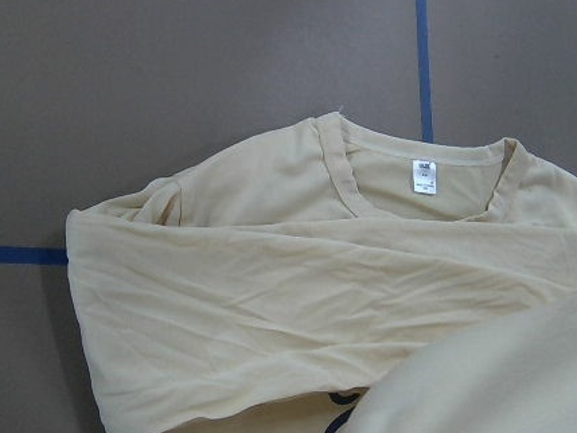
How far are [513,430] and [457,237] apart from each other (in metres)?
0.258

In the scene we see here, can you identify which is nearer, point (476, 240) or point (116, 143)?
point (116, 143)

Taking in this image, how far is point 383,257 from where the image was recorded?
0.453 m

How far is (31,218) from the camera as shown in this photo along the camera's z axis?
37.7cm

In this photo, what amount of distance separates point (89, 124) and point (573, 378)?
0.309m

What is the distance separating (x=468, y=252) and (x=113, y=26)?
0.308 meters

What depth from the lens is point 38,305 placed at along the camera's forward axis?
1.214 ft

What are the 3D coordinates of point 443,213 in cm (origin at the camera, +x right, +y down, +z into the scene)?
(12.0, -0.3, 48.5)

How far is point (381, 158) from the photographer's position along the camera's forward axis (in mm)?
471

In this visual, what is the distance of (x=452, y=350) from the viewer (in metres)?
0.254

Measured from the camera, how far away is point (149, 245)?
0.386 m

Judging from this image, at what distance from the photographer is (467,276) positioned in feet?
1.568

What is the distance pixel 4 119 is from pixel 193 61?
5.04 inches

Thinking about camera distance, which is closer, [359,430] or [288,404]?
[359,430]

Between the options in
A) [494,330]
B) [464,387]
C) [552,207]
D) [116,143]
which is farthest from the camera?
[552,207]

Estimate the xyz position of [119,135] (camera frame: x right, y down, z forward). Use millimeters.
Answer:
(-110, -53, 405)

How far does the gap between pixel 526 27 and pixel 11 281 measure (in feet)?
1.524

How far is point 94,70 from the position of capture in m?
0.406

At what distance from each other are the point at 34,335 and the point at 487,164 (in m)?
0.359

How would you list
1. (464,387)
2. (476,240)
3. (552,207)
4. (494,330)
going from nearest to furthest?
(464,387), (494,330), (476,240), (552,207)

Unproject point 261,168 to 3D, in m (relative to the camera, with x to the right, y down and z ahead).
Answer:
(-0.019, -0.033, 0.431)

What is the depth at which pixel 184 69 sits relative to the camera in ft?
1.408

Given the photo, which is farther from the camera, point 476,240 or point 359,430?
point 476,240
